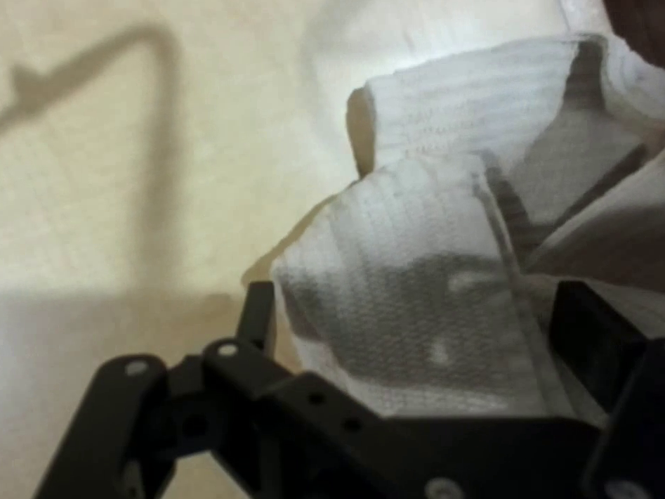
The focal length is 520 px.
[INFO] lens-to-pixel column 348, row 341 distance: 15.8 centimetres
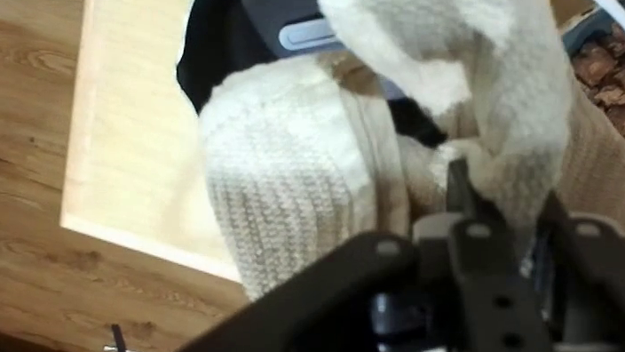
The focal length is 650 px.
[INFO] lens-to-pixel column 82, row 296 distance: 175.8 centimetres
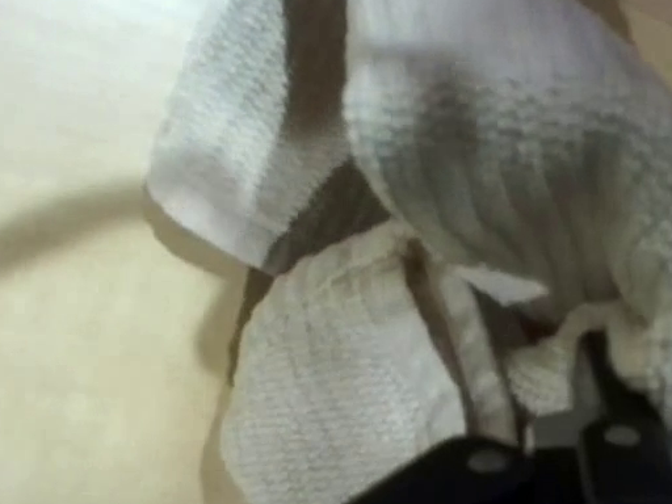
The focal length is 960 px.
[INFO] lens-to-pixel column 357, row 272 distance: 18.4 centimetres
